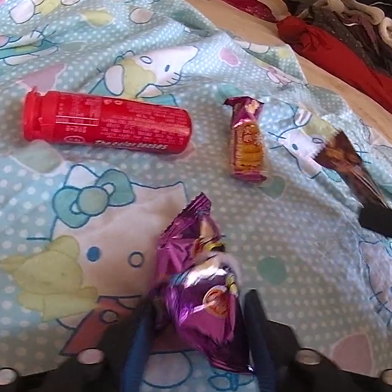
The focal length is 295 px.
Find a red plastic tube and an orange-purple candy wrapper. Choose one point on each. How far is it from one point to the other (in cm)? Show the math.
Red plastic tube: at (106, 122), depth ~ 13.7 cm
Orange-purple candy wrapper: at (247, 139), depth ~ 19.7 cm
Gap across the image ~ 8.2 cm
Depth gap = 19.7 - 13.7 = 6.0 cm
Distance = sqrt(gap across the image**2 + depth gap**2) = sqrt(8.2**2 + 6.0**2) = 10.2 cm
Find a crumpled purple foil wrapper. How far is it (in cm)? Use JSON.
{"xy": [196, 292], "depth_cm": 9.9}
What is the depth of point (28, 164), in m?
0.116
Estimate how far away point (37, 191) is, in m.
0.117
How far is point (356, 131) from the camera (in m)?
0.309
